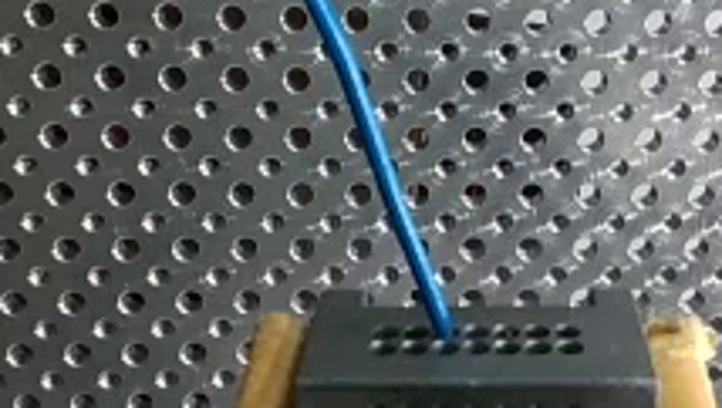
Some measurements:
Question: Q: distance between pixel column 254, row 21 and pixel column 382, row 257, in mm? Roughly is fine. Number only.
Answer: 90

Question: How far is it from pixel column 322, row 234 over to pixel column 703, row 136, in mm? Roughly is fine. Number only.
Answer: 134

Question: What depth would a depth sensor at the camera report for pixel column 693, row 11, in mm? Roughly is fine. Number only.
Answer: 316

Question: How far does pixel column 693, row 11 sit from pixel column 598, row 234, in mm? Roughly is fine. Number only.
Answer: 82

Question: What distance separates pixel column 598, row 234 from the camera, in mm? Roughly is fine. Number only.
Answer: 346

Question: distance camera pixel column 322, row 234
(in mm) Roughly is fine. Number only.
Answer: 352

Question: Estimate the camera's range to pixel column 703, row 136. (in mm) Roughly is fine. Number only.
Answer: 335

